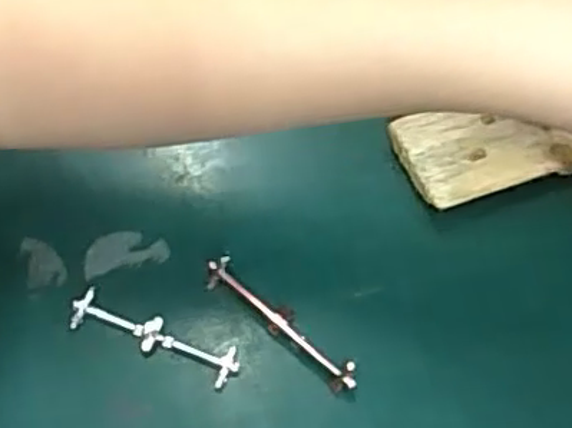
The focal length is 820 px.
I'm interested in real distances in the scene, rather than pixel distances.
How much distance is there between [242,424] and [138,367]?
1.84 inches

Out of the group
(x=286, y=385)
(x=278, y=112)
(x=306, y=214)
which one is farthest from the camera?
(x=306, y=214)

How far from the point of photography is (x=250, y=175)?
383mm

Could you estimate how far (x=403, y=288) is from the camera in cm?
35.8

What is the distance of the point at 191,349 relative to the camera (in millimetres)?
338

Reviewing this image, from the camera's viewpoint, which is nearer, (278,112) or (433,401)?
(278,112)

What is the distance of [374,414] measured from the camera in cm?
33.0

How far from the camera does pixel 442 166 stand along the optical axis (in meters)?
0.371

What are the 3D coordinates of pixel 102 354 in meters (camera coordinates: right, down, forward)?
(-0.075, 0.057, 0.337)

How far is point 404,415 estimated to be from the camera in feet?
1.085

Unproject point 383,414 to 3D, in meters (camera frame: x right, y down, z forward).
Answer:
(0.035, 0.074, 0.330)

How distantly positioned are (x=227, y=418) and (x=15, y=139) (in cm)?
13.4

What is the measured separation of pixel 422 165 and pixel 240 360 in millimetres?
116

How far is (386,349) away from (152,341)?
93 millimetres

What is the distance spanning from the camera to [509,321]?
35.1cm

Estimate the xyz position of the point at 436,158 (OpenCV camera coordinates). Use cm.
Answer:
(6.4, -2.5, 37.3)

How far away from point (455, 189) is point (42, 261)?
18.0 cm

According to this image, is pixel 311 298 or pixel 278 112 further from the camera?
pixel 311 298

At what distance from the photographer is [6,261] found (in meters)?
0.357

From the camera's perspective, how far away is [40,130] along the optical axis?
29.4 cm

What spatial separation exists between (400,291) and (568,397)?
0.230 feet

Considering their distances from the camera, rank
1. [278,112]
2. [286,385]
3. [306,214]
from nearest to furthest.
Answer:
1. [278,112]
2. [286,385]
3. [306,214]

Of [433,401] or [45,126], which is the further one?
[433,401]
